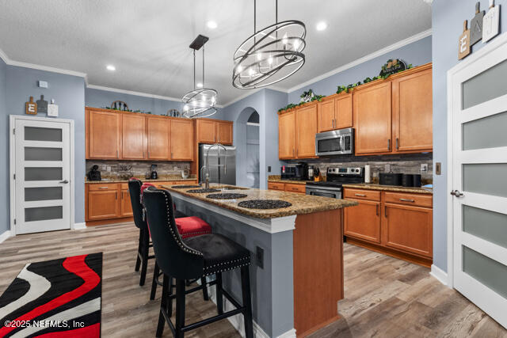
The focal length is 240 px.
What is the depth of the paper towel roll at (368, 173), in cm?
361.9
